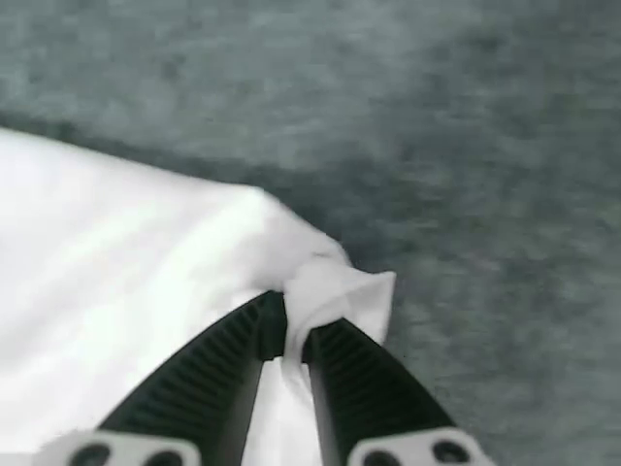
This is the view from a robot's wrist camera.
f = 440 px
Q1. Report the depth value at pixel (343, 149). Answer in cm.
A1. 12.6 cm.

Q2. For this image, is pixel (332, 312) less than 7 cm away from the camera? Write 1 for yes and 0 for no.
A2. 0

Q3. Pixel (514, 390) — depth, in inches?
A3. 6.0 in.

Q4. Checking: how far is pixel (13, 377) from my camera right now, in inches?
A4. 5.5 in.

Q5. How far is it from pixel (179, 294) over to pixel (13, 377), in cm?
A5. 6.3 cm.

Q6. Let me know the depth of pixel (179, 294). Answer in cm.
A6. 13.1 cm.

